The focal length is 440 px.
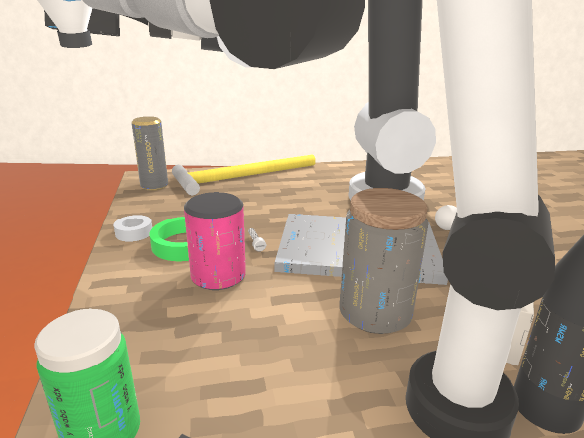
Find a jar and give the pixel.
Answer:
(382,258)

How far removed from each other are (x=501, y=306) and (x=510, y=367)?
0.633 ft

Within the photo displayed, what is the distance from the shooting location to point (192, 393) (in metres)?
0.422

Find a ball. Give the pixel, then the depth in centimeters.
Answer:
(445,217), 71.1 centimeters

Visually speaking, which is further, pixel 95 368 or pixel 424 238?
pixel 424 238

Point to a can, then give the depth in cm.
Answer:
(216, 239), 53.5 cm

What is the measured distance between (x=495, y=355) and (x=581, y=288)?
82mm

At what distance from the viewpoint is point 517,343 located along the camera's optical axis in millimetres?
448

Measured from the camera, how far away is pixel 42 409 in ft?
1.325

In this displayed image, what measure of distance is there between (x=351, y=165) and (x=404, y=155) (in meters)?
0.280

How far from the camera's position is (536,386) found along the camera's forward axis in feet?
1.259

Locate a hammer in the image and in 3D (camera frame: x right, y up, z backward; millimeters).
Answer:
[236,171], at (-115, 100, -922)

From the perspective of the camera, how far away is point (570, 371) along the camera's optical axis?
359 millimetres

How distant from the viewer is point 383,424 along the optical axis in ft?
1.290

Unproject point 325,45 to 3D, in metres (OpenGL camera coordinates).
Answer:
(0.020, 0.107, -0.270)

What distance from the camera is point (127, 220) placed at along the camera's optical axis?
2.330 feet

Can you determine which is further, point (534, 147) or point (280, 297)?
point (280, 297)

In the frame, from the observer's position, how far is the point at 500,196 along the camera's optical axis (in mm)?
290

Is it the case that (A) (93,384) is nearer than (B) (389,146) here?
Yes

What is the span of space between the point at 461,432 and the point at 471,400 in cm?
2.6

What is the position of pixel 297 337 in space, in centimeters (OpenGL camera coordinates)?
(0.6, -13.2, -49.4)
